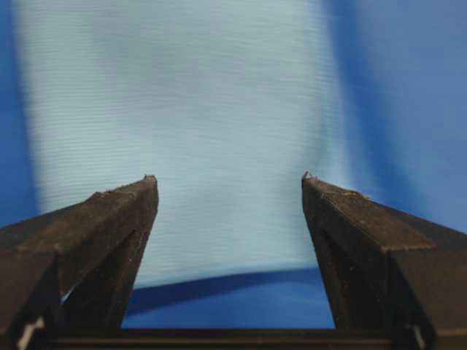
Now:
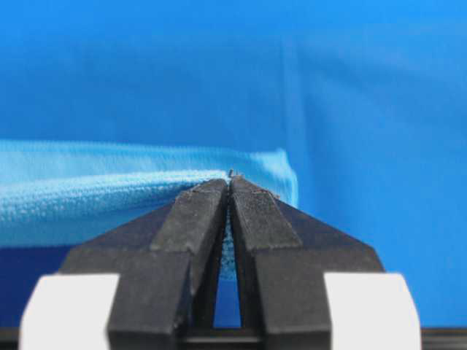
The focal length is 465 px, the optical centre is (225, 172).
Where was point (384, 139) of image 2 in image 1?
out of view
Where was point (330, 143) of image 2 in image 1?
out of view
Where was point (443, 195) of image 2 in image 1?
out of view
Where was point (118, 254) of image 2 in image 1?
on the gripper
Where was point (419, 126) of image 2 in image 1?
out of view
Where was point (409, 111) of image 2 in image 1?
out of view
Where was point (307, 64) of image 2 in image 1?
out of view
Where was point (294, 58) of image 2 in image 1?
out of view
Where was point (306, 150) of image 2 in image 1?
out of view
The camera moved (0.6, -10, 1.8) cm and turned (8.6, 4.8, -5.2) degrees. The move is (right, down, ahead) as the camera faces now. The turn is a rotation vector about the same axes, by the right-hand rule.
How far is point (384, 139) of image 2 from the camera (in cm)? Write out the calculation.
Match in image 1: out of view, so can't triangulate
Estimated depth: about 23.2 cm
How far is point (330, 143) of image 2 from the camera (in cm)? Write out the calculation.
Match in image 1: out of view, so can't triangulate
Estimated depth: about 23.2 cm
